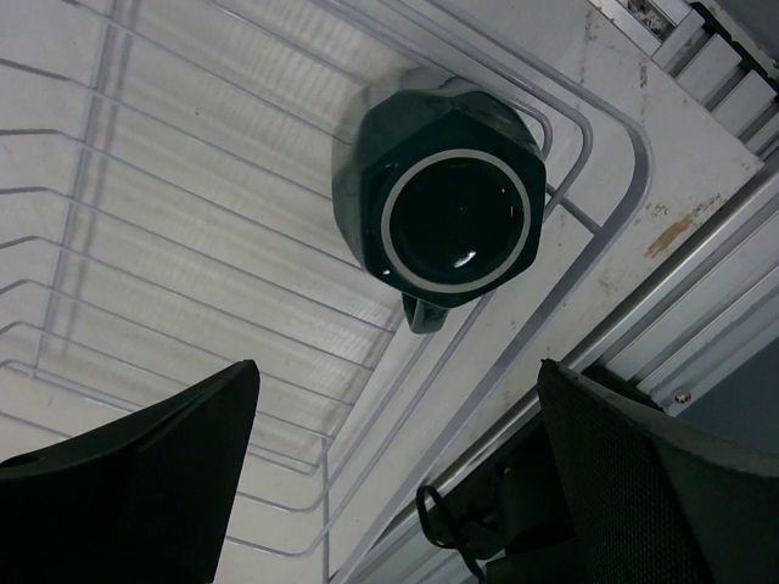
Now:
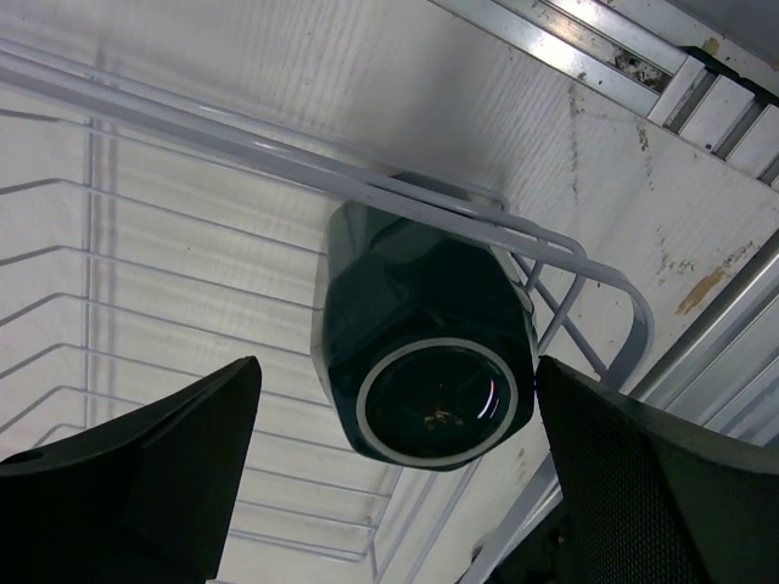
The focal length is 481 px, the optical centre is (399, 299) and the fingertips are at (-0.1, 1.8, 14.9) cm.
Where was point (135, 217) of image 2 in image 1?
[147, 67]
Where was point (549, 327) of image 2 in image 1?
[548, 204]
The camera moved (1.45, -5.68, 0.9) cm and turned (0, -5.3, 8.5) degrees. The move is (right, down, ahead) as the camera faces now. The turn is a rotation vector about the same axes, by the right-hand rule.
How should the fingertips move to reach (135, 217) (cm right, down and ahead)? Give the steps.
In image 1: (147, 67)
Lens distortion: small
With the camera's turn undone = (147, 67) rotated by (0, 5.3, -8.5) degrees = (172, 112)
Disparity in y = 112 - 217 = -105 px
Pixels from centre = 112 - 299 = -187 px
Depth = (focal length · move down - pixels from centre · move ahead) / disparity = (481 · (-5.68) - (-187) · 0.9) / (-105) = (-2732.08 - (-168.3)) / (-105) = -2563.78 / (-105) = 24.4 cm
Right of the camera = (x - centre x) · depth / focal length = (135 - 399) · 24.4 / 481 = -13.4 cm
Down from the camera = (y - centre y) · depth / focal length = (217 - 299) · 24.4 / 481 = -4.2 cm
Offset = (right, down, depth) - fingertips = (-13.4, -4.2, 24.4) - (-0.1, 1.8, 14.9) = (-13.3, -6.0, 9.5) cm
Between the fingers? no
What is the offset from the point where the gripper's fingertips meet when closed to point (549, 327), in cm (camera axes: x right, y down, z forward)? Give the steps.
In image 1: (548, 204)
Lens distortion: small
With the camera's turn undone = (548, 204) rotated by (0, 5.3, -8.5) degrees = (582, 176)
Disparity in y = 176 - 327 = -151 px
Pixels from centre = 176 - 299 = -123 px
Depth = (focal length · move down - pixels from centre · move ahead) / disparity = (481 · (-5.68) - (-123) · 0.9) / (-151) = (-2732.08 - (-110.7)) / (-151) = -2621.38 / (-151) = 17.4 cm
Right of the camera = (x - centre x) · depth / focal length = (549 - 399) · 17.4 / 481 = 5.4 cm
Down from the camera = (y - centre y) · depth / focal length = (327 - 299) · 17.4 / 481 = 1.0 cm
Offset = (right, down, depth) - fingertips = (5.4, 1.0, 17.4) - (-0.1, 1.8, 14.9) = (5.5, -0.8, 2.5) cm
Between the fingers? no
